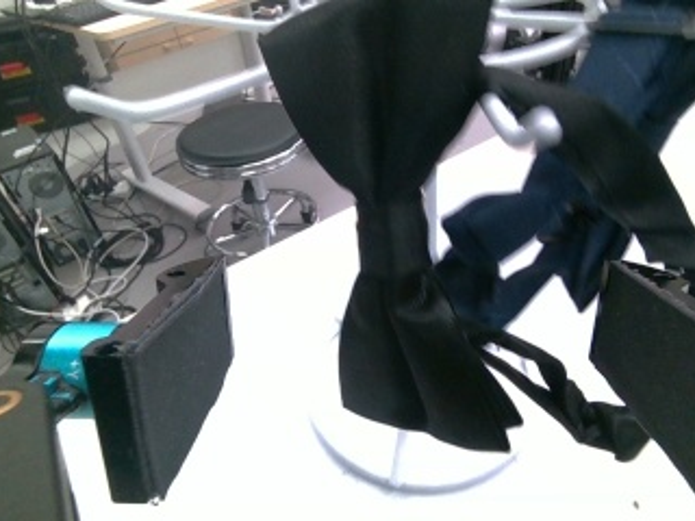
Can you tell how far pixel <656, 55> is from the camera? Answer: Roughly 0.10 meters.
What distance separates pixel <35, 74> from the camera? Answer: Roughly 2.18 meters.
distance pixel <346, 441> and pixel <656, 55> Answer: Roughly 0.22 meters.
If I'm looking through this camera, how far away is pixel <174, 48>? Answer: Roughly 1.63 meters.
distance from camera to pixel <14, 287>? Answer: Roughly 1.24 meters.
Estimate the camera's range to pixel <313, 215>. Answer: Roughly 1.47 meters.
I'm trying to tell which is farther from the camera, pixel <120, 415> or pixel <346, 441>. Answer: Pixel <346, 441>.
